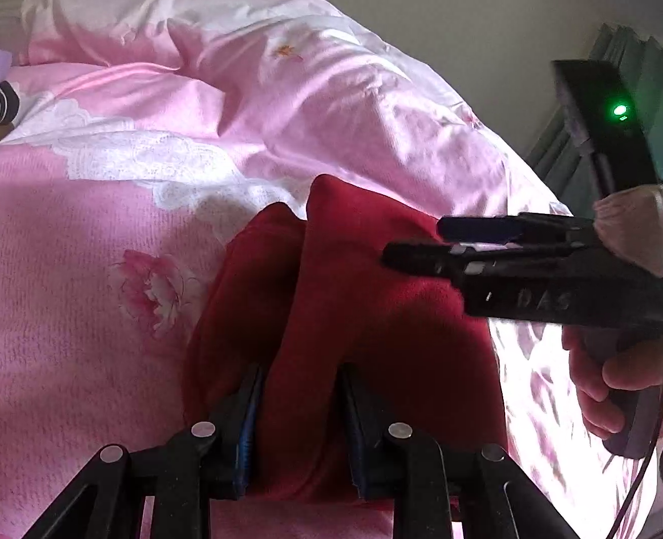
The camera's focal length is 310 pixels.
- shallower of the surface at (x=254, y=253) and the red garment seen at (x=355, y=315): red garment seen at (x=355, y=315)
- measured distance the surface at (x=511, y=267) to the red garment seen at (x=355, y=315) (cm): 6.5
- the surface at (x=348, y=214) ↔ the pink floral duvet seen at (x=51, y=279) distance (cm): 17.3
- the surface at (x=481, y=378) depth from viewpoint (cm): 12.3
- the pink floral duvet seen at (x=51, y=279) depth (cm): 11.6
- nearer of the surface at (x=293, y=33) and the surface at (x=551, y=309): surface at (x=551, y=309)
